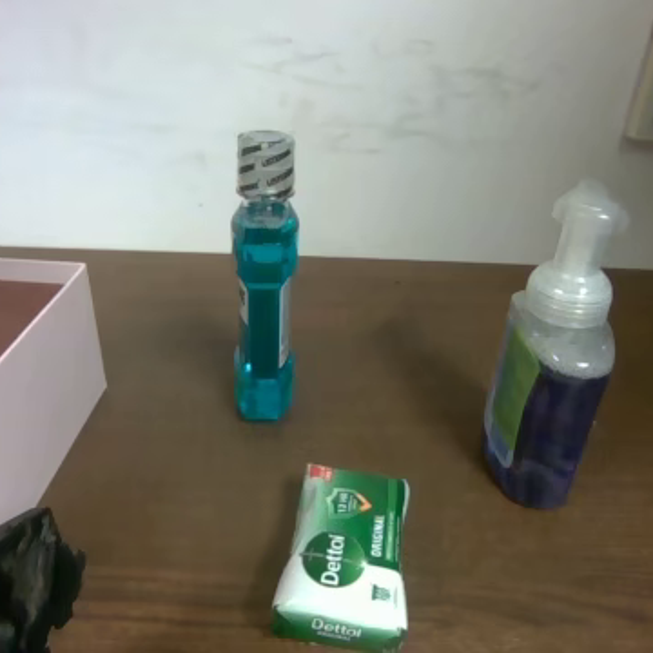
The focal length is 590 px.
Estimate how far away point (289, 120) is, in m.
0.560
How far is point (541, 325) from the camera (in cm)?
30.3
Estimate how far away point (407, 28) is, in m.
0.524
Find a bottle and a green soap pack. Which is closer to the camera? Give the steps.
Bottle: pixel (557, 356), depth ≈ 29.4 cm
Green soap pack: pixel (340, 599), depth ≈ 24.3 cm
Compare the depths: 24.3 < 29.4
Answer: green soap pack
